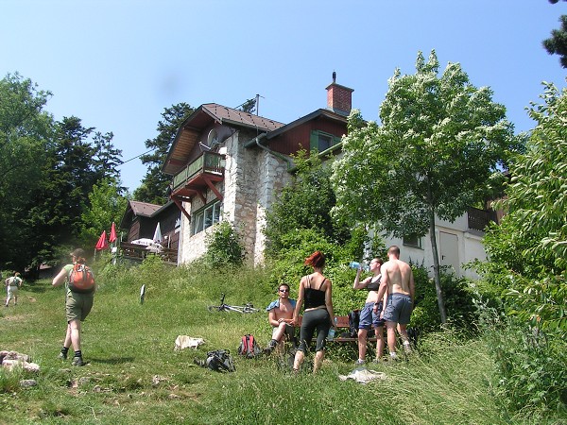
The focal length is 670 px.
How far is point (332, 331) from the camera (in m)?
10.359
